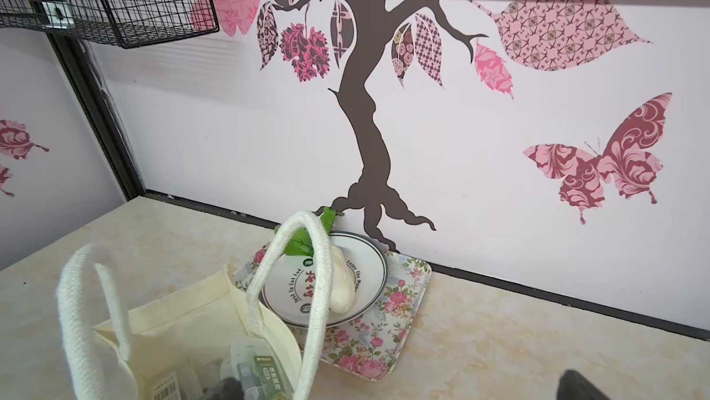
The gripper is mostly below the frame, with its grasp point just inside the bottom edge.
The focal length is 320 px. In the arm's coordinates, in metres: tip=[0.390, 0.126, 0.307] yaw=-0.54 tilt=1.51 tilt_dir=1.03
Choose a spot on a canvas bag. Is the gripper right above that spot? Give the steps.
Canvas bag: pixel (187, 326)
Spot straight below the gripper: below the image
Error right in the image ≈ -0.225 m
Error up in the image ≈ 0.180 m
Image right, in the arm's axes = (cos(yaw), sin(yaw)) = (cos(-0.54), sin(-0.54)) = (0.858, -0.514)
Image up, in the arm's axes = (-sin(yaw), cos(yaw)) = (0.514, 0.858)
Move = error right × image right + error up × image up = -0.225 × (0.858, -0.514) + 0.180 × (0.514, 0.858) = (-0.101, 0.270) m
New position = tip + move = (0.390, 0.126) + (-0.101, 0.270) = (0.289, 0.396) m
Distance to move = √((-0.101)² + 0.270²) = 0.288 m
Lined up (within 0.02 m)? 0.288 ≥ 0.02, so no
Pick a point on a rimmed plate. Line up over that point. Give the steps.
Rimmed plate: pixel (286, 295)
Spot straight below the gripper: below the image
Error right in the image ≈ -0.174 m
Error up in the image ≈ 0.311 m
Image right, in the arm's axes = (cos(yaw), sin(yaw)) = (cos(-0.54), sin(-0.54)) = (0.858, -0.514)
Image up, in the arm's axes = (-sin(yaw), cos(yaw)) = (0.514, 0.858)
Move = error right × image right + error up × image up = -0.174 × (0.858, -0.514) + 0.311 × (0.514, 0.858) = (0.011, 0.356) m
New position = tip + move = (0.390, 0.126) + (0.011, 0.356) = (0.401, 0.482) m
Distance to move = √(0.011² + 0.356²) = 0.356 m
Lined up before moving (within 0.02 m)? 0.356 ≥ 0.02, so no
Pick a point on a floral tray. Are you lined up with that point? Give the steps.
Floral tray: pixel (362, 344)
Spot straight below the gripper: below the image
Error right in the image ≈ -0.048 m
Error up in the image ≈ 0.238 m
Image right, in the arm's axes = (cos(yaw), sin(yaw)) = (cos(-0.54), sin(-0.54)) = (0.858, -0.514)
Image up, in the arm's axes = (-sin(yaw), cos(yaw)) = (0.514, 0.858)
Move = error right × image right + error up × image up = -0.048 × (0.858, -0.514) + 0.238 × (0.514, 0.858) = (0.081, 0.229) m
New position = tip + move = (0.390, 0.126) + (0.081, 0.229) = (0.471, 0.355) m
Distance to move = √(0.081² + 0.229²) = 0.243 m
Lined up (within 0.02 m)? 0.243 ≥ 0.02, so no
